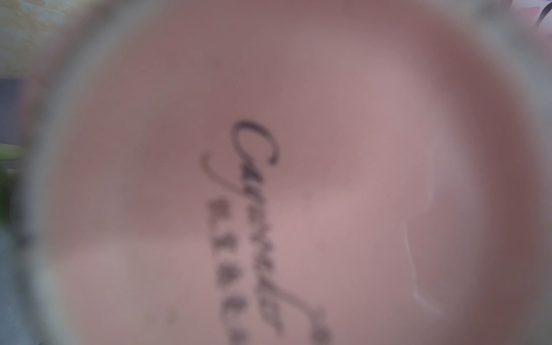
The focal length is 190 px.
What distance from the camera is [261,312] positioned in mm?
64

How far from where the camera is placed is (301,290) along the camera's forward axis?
7.6 cm

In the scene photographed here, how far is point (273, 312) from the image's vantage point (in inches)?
3.23

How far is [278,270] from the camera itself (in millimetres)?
78

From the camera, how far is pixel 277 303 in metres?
0.07

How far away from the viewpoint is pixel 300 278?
0.08 m

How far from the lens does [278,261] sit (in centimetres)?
7.9

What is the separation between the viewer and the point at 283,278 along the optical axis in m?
0.08

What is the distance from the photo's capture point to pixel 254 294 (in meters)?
0.08

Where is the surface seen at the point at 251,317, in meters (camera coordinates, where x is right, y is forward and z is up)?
(-0.009, 0.062, -0.046)
